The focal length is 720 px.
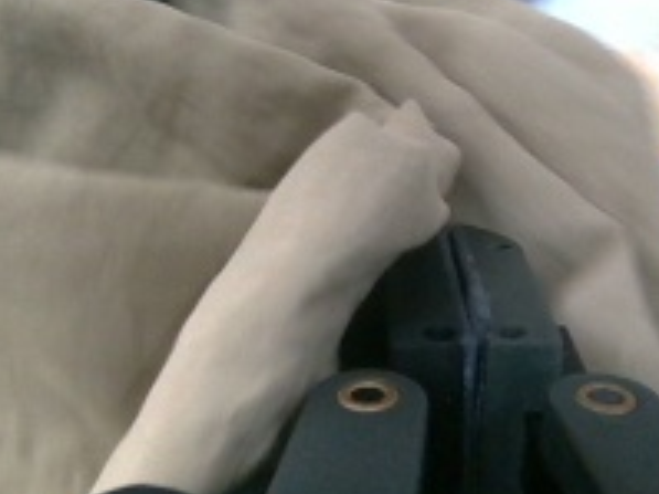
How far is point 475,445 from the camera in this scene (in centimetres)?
8.2

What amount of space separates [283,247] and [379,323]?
0.015m

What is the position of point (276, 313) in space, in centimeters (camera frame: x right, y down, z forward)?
(-0.6, 0.8, 8.5)

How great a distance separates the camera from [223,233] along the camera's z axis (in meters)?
0.122

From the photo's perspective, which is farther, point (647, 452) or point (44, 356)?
point (44, 356)

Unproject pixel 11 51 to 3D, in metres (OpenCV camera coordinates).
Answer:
(-0.062, -0.038, 0.152)

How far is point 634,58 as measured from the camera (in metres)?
0.146

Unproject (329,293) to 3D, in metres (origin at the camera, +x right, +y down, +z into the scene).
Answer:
(0.000, 0.006, 0.089)

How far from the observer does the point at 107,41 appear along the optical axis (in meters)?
0.141

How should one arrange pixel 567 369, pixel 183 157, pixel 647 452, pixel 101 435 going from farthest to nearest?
1. pixel 183 157
2. pixel 101 435
3. pixel 567 369
4. pixel 647 452

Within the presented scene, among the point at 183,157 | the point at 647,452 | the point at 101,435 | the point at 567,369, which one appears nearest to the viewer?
the point at 647,452

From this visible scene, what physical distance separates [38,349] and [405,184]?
68 millimetres

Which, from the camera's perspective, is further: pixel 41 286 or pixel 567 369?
pixel 41 286

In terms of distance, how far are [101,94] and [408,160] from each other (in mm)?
73

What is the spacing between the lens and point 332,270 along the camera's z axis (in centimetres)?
9.0

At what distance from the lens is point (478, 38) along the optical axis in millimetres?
135

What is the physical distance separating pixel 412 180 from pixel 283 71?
1.62 inches

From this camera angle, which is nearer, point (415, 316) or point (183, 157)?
point (415, 316)

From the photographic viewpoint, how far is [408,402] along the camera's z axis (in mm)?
73

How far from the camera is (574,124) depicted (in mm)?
123

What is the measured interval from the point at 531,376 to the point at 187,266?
63 millimetres

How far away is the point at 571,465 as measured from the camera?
0.215ft

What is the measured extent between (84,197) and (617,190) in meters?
0.091
